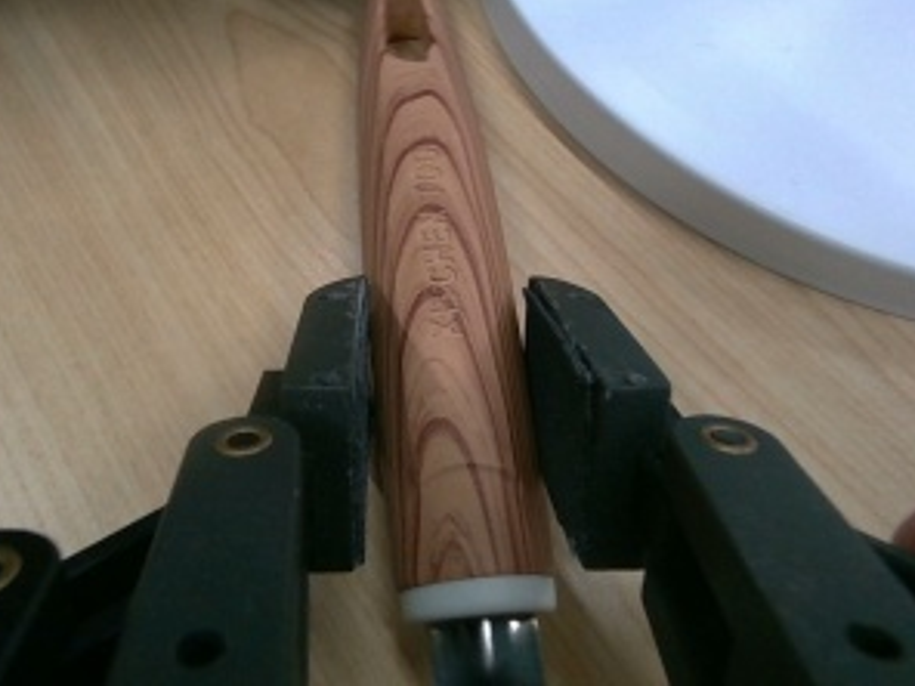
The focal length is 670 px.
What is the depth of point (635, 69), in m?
0.13
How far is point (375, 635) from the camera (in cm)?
9.6
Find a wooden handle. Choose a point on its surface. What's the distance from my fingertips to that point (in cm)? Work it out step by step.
Where the fingertips would meet: at (462, 353), depth ~ 11.2 cm
Wooden handle: at (459, 477), depth ~ 7.6 cm
Ahead = object depth - fingertip depth = 7.6 - 11.2 = -3.6 cm
Right of the fingertips ~ -0.3 cm
Down from the fingertips ~ 1.2 cm
Straight-line distance = sqrt(ahead**2 + right**2 + down**2) = sqrt((-3.6)**2 + (-0.3)**2 + 1.2**2) = 3.8 cm
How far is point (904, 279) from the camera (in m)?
0.11
